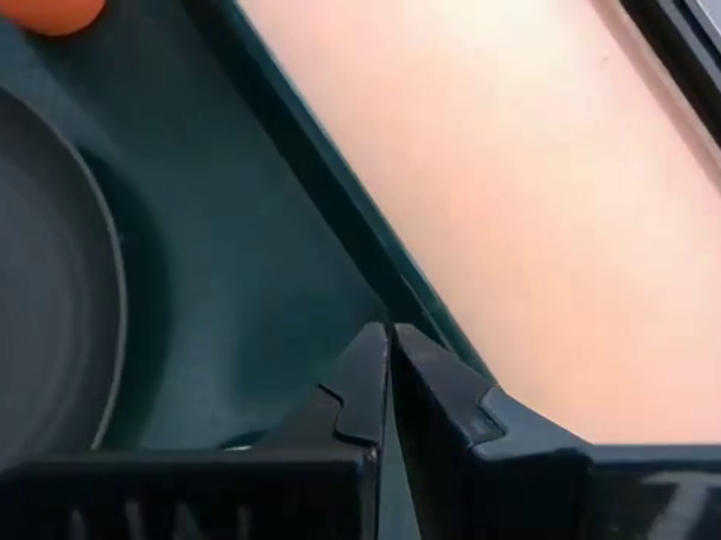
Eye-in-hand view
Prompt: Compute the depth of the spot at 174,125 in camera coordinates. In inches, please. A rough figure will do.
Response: ~10 inches

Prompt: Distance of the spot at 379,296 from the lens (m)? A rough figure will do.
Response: ~0.25 metres

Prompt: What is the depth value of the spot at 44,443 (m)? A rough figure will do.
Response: ~0.22 metres

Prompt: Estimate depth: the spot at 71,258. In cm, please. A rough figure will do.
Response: ~24 centimetres

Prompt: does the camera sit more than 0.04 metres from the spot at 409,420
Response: Yes

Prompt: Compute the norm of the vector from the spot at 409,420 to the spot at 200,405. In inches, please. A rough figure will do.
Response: ~7 inches

